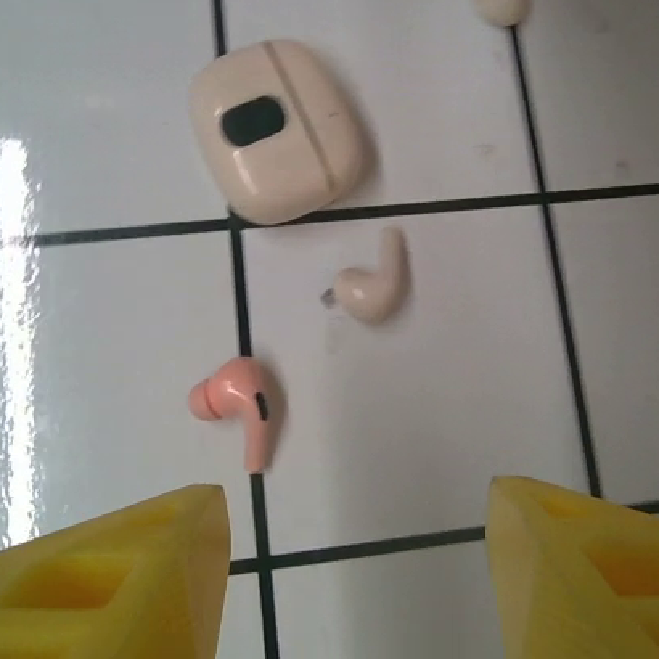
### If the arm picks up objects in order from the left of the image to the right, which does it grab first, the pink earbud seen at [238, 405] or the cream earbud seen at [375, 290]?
the pink earbud

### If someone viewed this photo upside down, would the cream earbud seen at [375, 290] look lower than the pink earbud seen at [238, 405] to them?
yes

